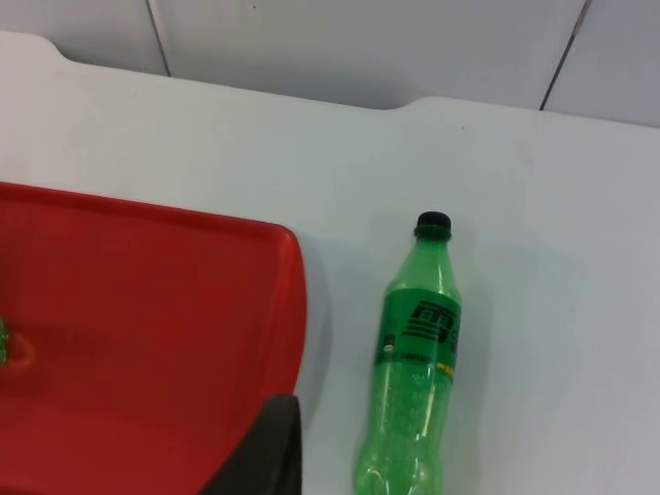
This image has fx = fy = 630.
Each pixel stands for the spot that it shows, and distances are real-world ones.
(1) Can you measure the point at (385,294) to the point at (557,74)?
Solution: 276 mm.
(2) Can you measure the point at (152,257) to the point at (433,423)?
Solution: 280 mm.
(3) Can you measure the point at (317,335) to the point at (219,123)?
Solution: 248 mm.
(4) For my depth test, please say which of the point at (385,294) and the point at (557,74) is the farther object.
Solution: The point at (557,74).
(5) How much depth separates the point at (317,335) from the point at (219,123)?
Solution: 108 mm.
(6) how about the point at (209,357), is it farther than 800 mm from the camera
Solution: No.
(7) which of the point at (152,257) and the point at (433,423) does the camera see from farther away
Solution: The point at (152,257).
